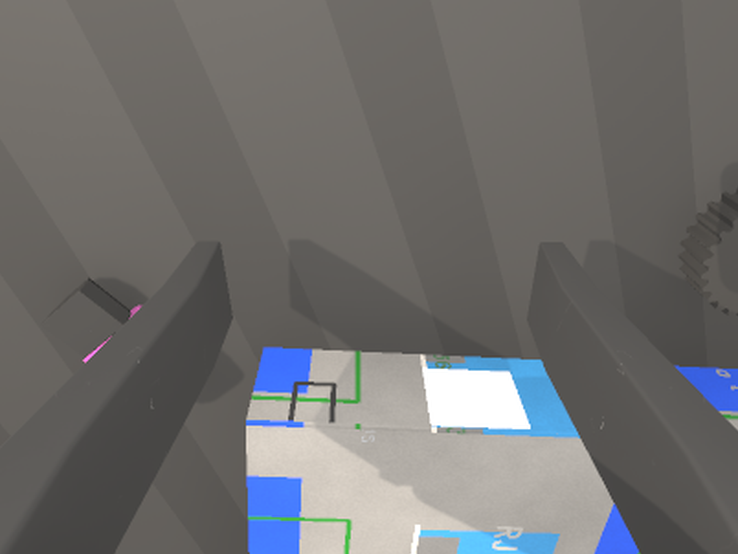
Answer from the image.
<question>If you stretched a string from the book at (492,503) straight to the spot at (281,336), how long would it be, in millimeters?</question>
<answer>79 millimeters.</answer>
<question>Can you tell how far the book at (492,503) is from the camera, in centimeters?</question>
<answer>16.5 centimeters.</answer>
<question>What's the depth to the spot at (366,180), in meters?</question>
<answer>0.144 meters.</answer>
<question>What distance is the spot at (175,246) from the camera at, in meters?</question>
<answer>0.154 meters.</answer>
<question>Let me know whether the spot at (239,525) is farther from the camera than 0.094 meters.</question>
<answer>Yes.</answer>
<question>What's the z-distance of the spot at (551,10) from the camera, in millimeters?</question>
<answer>122 millimeters.</answer>
